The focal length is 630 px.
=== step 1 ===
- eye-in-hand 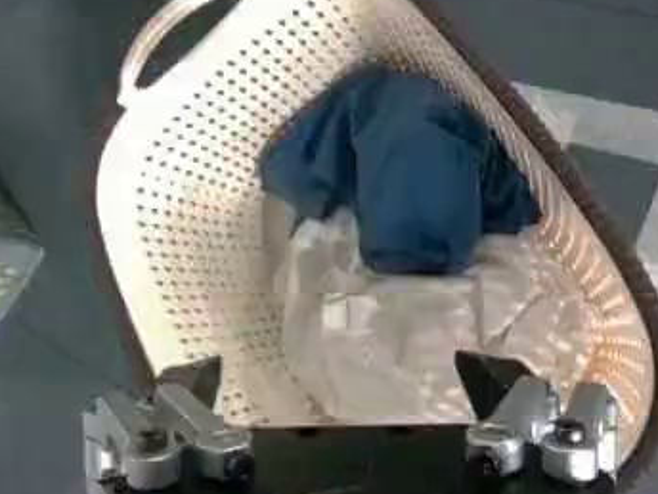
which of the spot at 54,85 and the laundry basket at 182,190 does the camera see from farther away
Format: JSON {"estimate": "spot at 54,85"}
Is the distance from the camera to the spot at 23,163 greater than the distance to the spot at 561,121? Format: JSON {"estimate": true}
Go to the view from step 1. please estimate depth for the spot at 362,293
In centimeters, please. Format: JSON {"estimate_cm": 54.9}
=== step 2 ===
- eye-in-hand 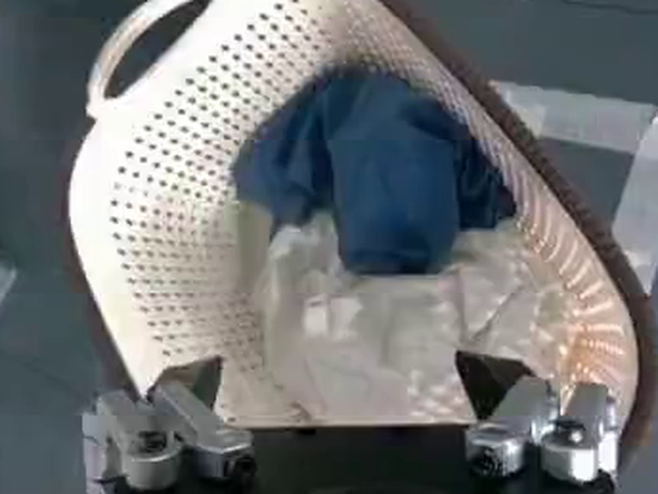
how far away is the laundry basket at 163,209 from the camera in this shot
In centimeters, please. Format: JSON {"estimate_cm": 58.6}
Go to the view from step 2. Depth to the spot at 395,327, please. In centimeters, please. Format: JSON {"estimate_cm": 52.3}
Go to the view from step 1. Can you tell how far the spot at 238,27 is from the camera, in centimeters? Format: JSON {"estimate_cm": 48.2}
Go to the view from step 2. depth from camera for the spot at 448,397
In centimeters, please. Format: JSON {"estimate_cm": 50.1}
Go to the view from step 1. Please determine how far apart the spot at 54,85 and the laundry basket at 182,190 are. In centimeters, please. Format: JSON {"estimate_cm": 44.0}
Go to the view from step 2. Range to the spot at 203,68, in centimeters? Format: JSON {"estimate_cm": 50.6}
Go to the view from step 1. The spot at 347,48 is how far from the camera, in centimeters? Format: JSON {"estimate_cm": 53.4}
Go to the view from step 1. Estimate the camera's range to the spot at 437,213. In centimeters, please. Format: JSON {"estimate_cm": 51.9}
